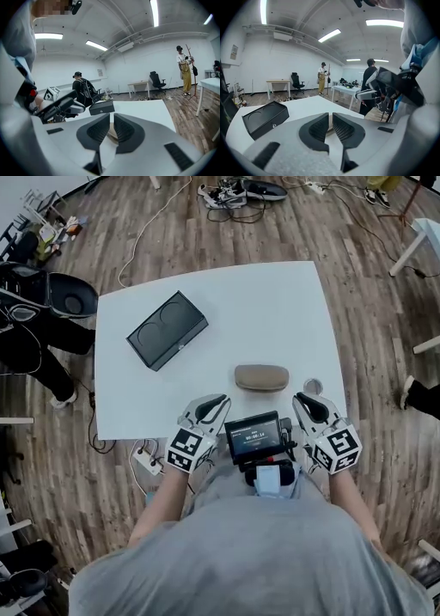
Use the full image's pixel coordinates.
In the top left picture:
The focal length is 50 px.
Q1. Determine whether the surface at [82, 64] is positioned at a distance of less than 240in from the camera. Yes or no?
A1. yes

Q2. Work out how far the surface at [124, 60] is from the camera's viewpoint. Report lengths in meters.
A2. ~3.37m

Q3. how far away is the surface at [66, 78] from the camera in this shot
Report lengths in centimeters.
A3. ~239cm

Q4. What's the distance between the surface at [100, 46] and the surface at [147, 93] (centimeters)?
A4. ~349cm

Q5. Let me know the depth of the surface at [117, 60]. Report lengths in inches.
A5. ~146in

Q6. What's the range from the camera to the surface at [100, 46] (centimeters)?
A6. ~211cm

